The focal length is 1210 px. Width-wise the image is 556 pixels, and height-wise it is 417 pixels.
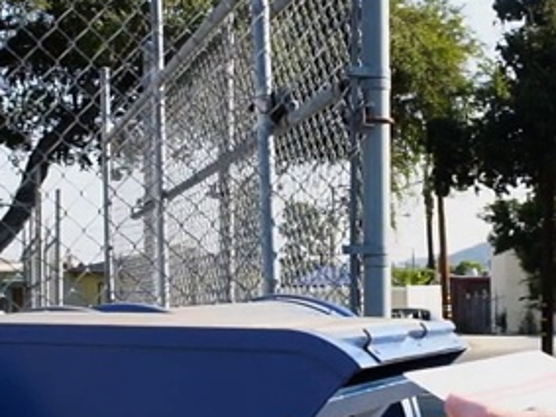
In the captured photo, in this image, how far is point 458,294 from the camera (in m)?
40.7

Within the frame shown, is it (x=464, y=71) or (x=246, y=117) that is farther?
(x=464, y=71)

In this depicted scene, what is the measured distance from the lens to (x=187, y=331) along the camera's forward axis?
5.32ft

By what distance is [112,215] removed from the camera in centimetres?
719

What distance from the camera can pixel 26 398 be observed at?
1.72m

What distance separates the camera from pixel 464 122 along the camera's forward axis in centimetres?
2150

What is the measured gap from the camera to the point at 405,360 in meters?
1.77

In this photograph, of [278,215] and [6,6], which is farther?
[6,6]

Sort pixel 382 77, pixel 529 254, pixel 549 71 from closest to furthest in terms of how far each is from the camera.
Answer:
1. pixel 382 77
2. pixel 549 71
3. pixel 529 254

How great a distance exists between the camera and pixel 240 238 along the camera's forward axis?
437 cm

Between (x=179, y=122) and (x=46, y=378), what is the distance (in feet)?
12.7

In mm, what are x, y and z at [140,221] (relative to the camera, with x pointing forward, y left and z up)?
(7194, 801, -76)

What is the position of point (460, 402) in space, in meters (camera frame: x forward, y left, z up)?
(1.48, -0.23, -0.24)

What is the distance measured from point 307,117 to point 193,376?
6.85ft

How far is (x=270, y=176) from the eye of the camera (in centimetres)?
368

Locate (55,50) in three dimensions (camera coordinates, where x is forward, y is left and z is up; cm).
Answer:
(1243, 222, 159)

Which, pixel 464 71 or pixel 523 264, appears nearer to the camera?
pixel 464 71

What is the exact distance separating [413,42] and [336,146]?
19.7m

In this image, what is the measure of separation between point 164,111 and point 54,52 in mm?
6891

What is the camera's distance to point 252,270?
4.25m

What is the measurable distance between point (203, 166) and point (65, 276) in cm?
506

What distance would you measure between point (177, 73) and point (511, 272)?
33.9 m

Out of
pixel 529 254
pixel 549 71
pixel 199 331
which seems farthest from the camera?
pixel 529 254
